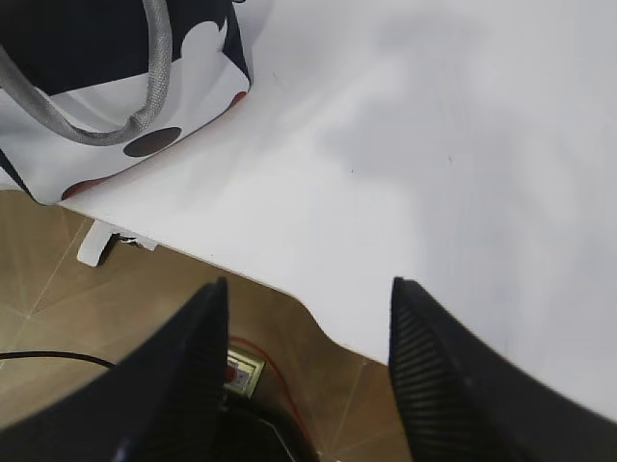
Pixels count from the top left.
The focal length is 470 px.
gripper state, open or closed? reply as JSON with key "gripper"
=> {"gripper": "open"}
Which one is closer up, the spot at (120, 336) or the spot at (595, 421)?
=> spot at (595, 421)
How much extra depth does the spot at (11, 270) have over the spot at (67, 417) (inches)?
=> 47.5
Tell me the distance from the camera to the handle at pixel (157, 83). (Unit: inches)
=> 14.4
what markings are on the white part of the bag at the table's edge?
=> It has dark reddish-brown rounded spots on it.
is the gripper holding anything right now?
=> No, nothing's held.
